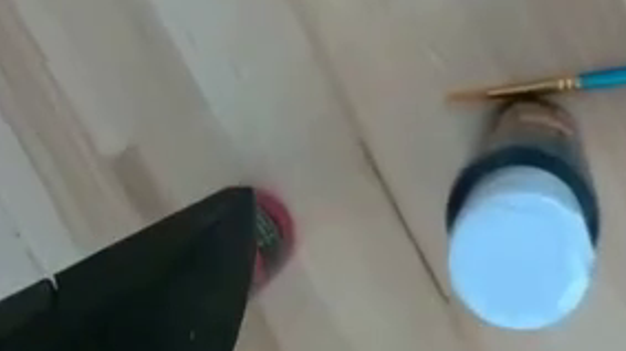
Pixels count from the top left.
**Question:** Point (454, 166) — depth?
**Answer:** Somewhere near 9.0 in.

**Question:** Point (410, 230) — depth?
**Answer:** Somewhere near 9.4 in.

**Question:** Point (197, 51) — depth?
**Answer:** Somewhere near 9.6 in.

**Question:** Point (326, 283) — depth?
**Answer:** Somewhere near 9.9 in.

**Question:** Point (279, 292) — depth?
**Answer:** Somewhere near 10.2 in.

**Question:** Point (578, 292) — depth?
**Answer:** Somewhere near 5.0 in.

